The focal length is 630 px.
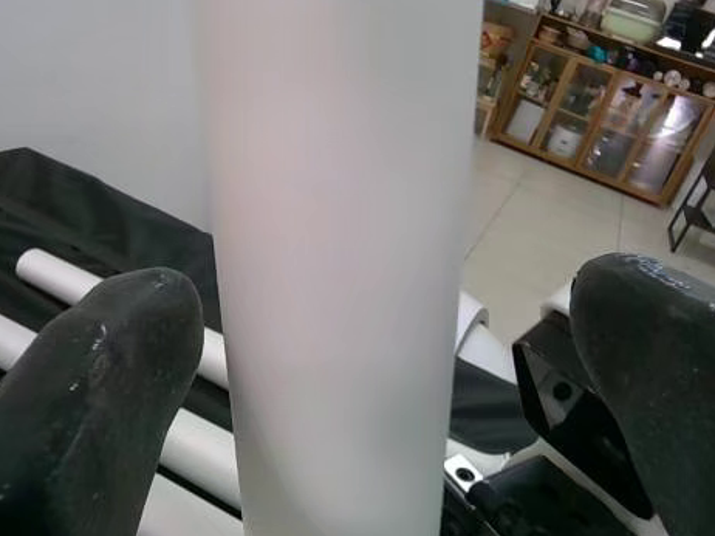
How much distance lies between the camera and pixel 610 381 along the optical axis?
0.09 m

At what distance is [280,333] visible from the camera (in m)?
0.09

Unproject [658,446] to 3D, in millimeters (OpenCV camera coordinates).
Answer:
(38, 22, 81)

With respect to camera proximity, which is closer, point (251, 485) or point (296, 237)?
point (296, 237)

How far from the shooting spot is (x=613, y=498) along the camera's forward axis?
0.17m

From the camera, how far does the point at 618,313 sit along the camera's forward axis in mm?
91

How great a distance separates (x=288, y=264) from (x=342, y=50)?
28 millimetres

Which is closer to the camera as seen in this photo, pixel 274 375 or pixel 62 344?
pixel 62 344

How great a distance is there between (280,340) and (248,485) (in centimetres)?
3.0

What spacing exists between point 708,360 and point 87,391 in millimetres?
67

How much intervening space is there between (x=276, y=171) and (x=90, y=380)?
1.25 inches

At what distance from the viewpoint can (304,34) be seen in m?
0.07

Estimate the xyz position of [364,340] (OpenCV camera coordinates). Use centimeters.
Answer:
(0.1, 1.0, 8.6)

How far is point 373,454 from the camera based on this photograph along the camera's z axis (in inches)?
3.71

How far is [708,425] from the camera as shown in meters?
0.07

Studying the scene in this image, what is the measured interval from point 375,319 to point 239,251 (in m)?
0.02

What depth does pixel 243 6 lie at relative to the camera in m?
0.07

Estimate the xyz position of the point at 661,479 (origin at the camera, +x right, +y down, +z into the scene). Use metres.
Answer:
(0.038, 0.026, 0.081)

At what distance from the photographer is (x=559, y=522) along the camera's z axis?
169 mm

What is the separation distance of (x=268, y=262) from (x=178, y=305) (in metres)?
0.01

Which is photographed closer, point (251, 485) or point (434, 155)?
point (434, 155)
